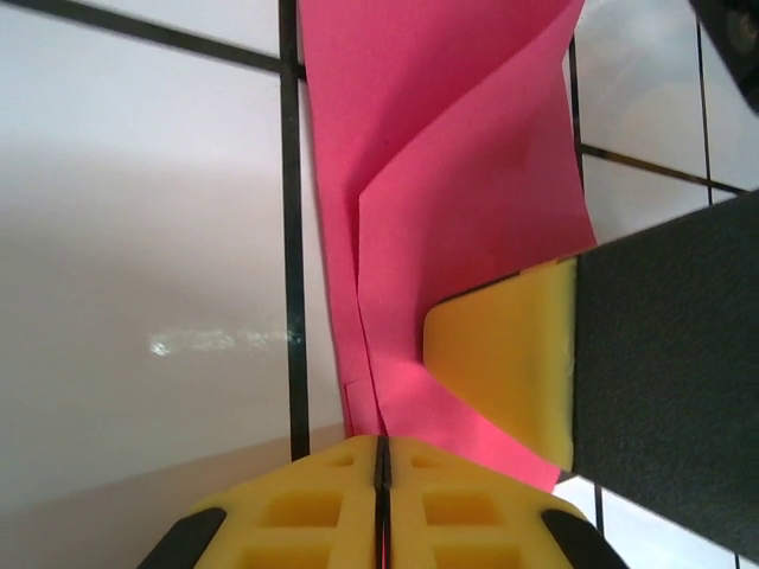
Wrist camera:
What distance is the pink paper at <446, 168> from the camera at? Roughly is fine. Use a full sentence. From the viewpoint of this photo, the pink paper at <446, 168> is 115mm away.
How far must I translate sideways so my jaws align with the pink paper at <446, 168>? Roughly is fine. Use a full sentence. Taken left-right from the claw, the pink paper at <446, 168> is located 15mm right.
